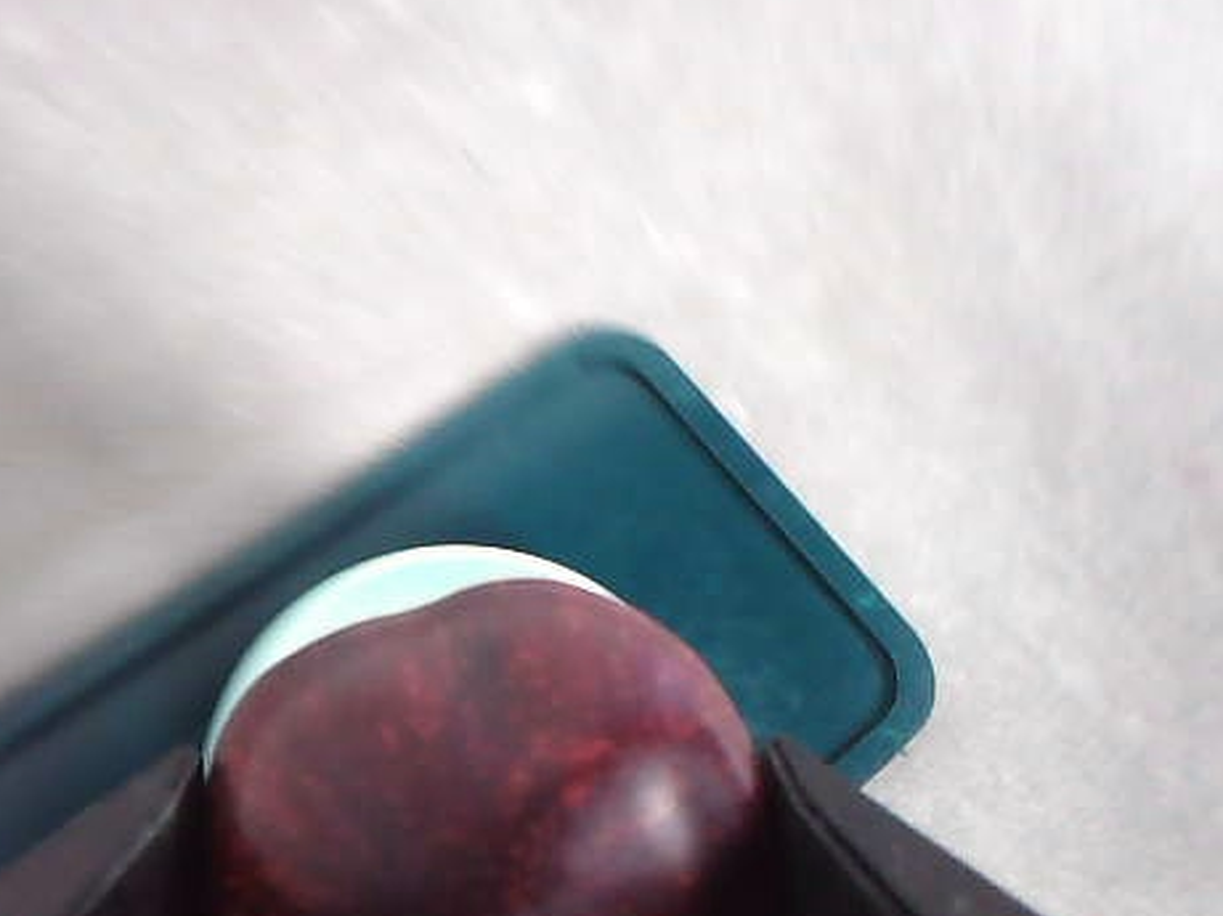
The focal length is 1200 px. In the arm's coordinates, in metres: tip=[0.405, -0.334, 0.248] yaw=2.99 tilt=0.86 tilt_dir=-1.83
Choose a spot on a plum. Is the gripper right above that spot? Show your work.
Plum: at (486, 890)
Where the gripper would land: (496, 780)
Offset right in the image ≈ -0.004 m
Offset up in the image ≈ -0.015 m
Image right, in the arm's axes = (cos(yaw), sin(yaw)) = (cos(2.99), sin(2.99)) = (-0.989, 0.151)
Image up, in the arm's axes = (-sin(yaw), cos(yaw)) = (-0.151, -0.989)
Move = offset right × image right + offset up × image up = -0.004 × (-0.989, 0.151) + (-0.015) × (-0.151, -0.989) = (0.006, 0.014) m
New position = tip + move = (0.405, -0.334) + (0.006, 0.014) = (0.411, -0.320) m
Distance to move = √(0.006² + 0.014²) = 0.015 m
Lined up (within 0.02 m)? 0.015 < 0.02, so yes
